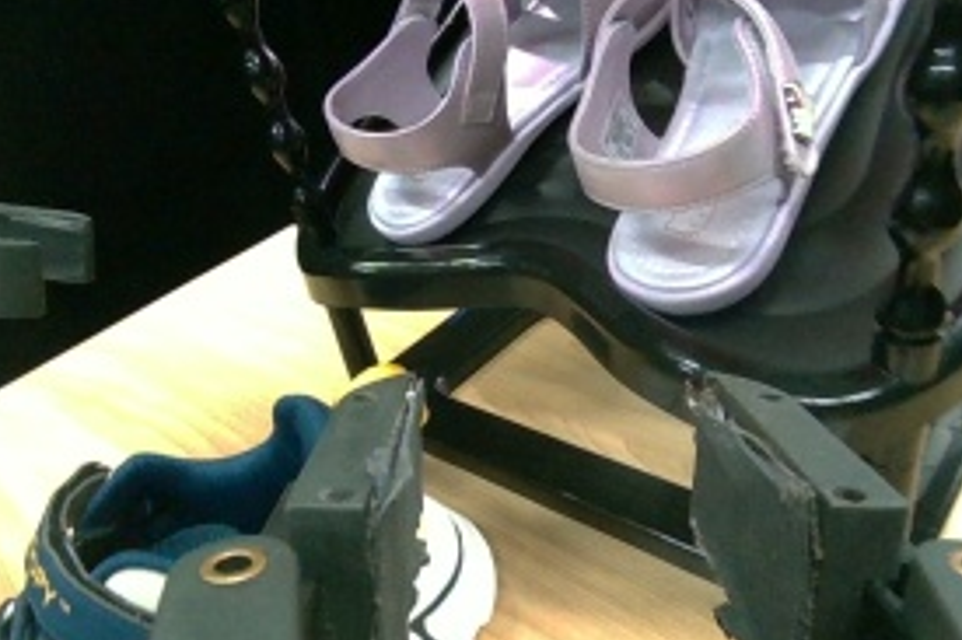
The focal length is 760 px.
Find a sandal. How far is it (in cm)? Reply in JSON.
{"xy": [736, 190], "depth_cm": 19.7}
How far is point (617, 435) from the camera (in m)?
0.352
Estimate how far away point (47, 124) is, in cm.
95.5
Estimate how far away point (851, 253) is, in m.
0.222
